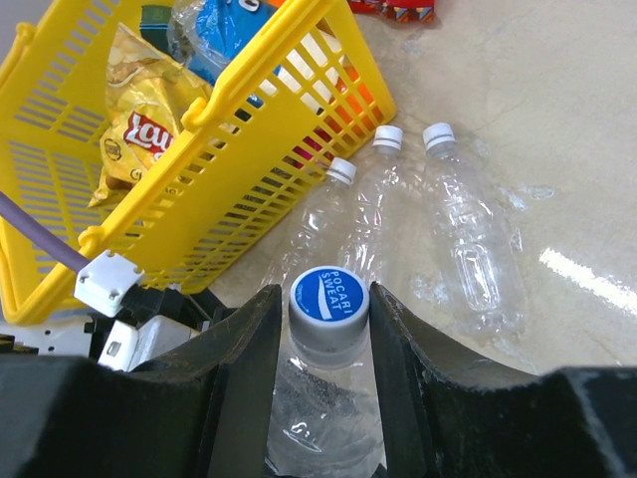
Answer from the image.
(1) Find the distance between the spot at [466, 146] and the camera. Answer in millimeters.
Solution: 424
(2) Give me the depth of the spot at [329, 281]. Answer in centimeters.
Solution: 14.1
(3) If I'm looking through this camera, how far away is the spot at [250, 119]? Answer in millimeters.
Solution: 328
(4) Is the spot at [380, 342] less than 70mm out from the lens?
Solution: nope
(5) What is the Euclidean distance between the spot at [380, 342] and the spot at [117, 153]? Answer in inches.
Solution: 16.2
